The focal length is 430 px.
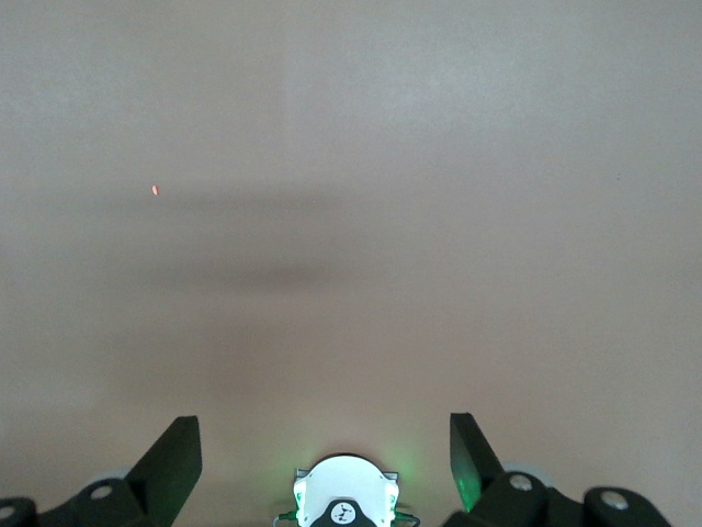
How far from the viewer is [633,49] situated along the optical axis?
1.811 feet

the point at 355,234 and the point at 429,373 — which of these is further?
the point at 429,373

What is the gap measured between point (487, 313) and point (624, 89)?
363 millimetres

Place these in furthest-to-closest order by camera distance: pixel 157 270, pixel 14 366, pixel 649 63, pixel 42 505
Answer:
pixel 42 505 > pixel 14 366 > pixel 157 270 > pixel 649 63

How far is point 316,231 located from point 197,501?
22.67 inches

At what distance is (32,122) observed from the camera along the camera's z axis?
60.2 centimetres

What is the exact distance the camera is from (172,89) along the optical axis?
0.585 m

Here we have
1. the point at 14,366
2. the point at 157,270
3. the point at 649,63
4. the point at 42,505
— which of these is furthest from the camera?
the point at 42,505

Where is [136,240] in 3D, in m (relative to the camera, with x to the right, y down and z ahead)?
(-0.335, -0.037, 0.650)

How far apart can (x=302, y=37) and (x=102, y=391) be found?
66.1 cm

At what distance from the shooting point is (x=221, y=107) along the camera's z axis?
589mm

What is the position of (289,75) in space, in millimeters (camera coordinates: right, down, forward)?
(-88, -258, 575)

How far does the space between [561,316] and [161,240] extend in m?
0.632

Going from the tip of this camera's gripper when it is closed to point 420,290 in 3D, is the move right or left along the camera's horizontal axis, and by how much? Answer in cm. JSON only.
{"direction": "right", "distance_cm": 11.4}

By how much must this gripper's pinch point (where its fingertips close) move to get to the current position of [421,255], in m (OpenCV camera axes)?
(0.113, -0.075, 0.479)

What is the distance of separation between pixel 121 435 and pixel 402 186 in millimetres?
661

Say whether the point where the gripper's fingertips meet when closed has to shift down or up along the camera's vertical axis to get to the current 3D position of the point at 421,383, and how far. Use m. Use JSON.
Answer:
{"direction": "down", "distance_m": 0.138}

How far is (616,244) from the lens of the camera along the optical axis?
62.8 cm

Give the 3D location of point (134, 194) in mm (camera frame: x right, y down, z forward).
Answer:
(-327, -105, 629)

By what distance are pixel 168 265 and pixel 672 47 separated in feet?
2.522

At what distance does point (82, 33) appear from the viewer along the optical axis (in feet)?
1.859

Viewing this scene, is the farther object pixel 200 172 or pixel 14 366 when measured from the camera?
pixel 14 366

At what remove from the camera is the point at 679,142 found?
22.97 inches

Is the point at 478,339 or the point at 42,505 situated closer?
the point at 478,339

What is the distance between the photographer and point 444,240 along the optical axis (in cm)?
63.6

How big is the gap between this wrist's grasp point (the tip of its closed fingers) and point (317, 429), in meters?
0.624

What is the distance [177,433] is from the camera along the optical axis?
0.440 feet
